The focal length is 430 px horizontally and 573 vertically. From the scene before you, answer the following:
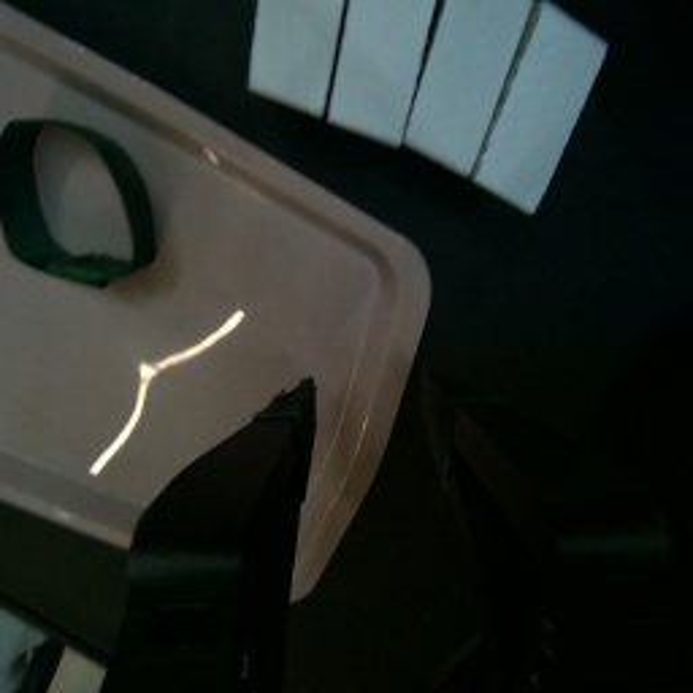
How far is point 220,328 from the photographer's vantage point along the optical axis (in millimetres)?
179

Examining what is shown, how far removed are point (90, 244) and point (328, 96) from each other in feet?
0.354

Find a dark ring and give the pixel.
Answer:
(74, 196)

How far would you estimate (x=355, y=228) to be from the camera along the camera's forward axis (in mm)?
166

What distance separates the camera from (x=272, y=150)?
0.161 metres

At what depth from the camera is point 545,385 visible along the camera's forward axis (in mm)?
186

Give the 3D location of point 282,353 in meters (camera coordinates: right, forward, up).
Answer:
(-0.028, 0.181, -0.003)

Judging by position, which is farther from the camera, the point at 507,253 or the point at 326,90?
the point at 507,253

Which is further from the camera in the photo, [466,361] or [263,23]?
[466,361]

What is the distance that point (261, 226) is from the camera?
0.167 m

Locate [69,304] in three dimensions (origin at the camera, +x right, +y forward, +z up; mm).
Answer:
(-117, 176, 12)

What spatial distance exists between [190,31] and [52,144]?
6.3 centimetres

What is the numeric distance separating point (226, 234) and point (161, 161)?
0.031m

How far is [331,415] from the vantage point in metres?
0.189

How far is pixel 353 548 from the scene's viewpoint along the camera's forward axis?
0.210m

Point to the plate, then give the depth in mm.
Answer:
[163,326], 179 mm

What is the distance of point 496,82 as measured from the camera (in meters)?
0.127

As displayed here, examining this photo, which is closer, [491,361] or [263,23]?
[263,23]

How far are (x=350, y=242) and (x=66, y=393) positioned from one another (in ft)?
0.445
